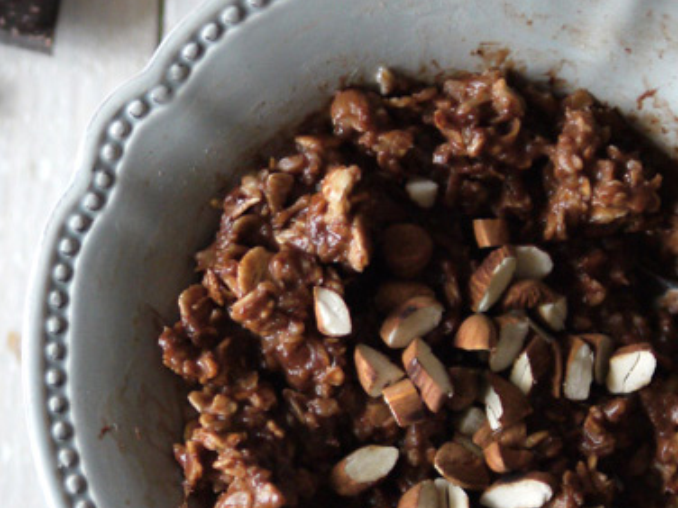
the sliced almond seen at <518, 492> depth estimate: 296 millimetres
